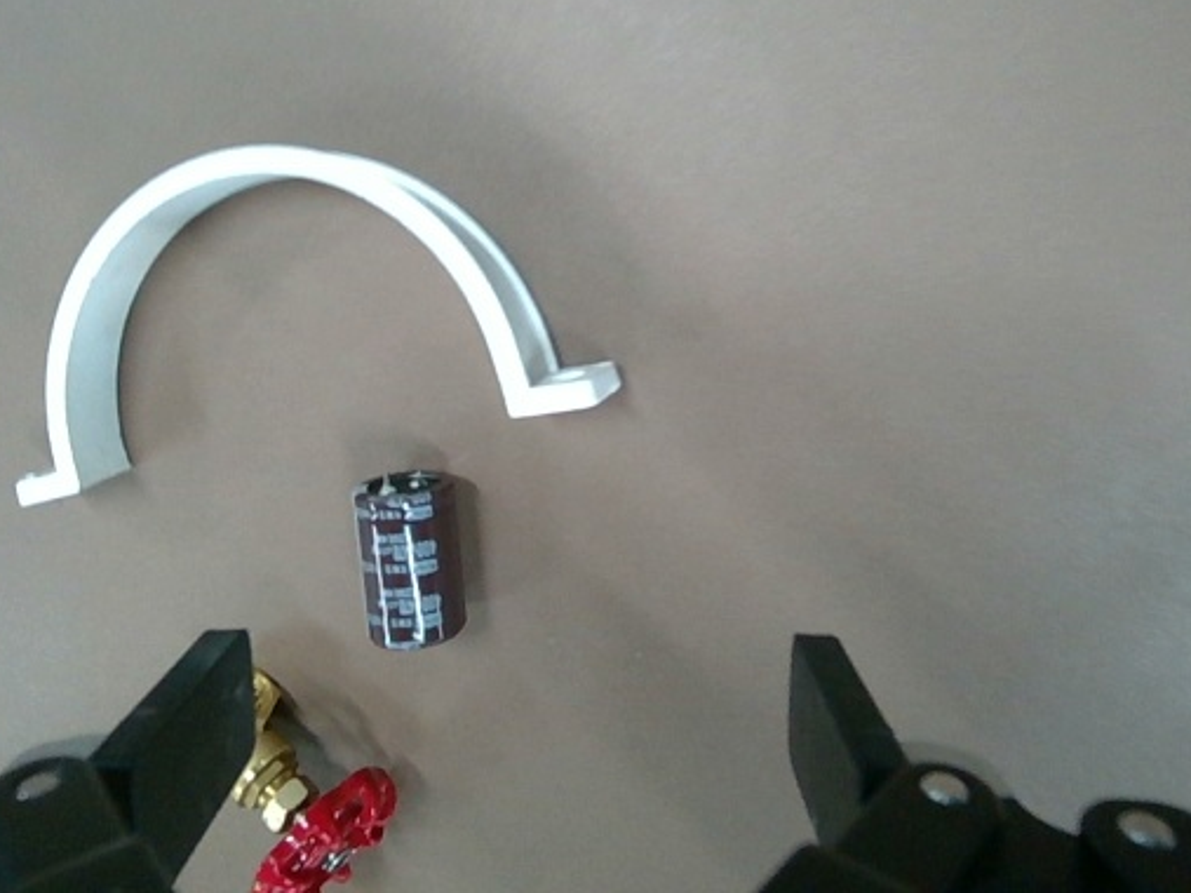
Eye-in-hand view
Input: If a robot used the white curved strip's position as its estimate of where the dark cylindrical capacitor is, which way would that estimate be off in the image, right or left?
Output: left
Input: The dark cylindrical capacitor would linger in the frame longest under a pan in which direction, left or right?
Output: left
Input: Sweeping your gaze down the frame from its upper edge, which would you notice first, the brass valve or the dark cylindrical capacitor?
Output: the dark cylindrical capacitor
Input: Starting at the middle of the photo, does the path to the white curved strip head towards or away from the left border?
Output: towards
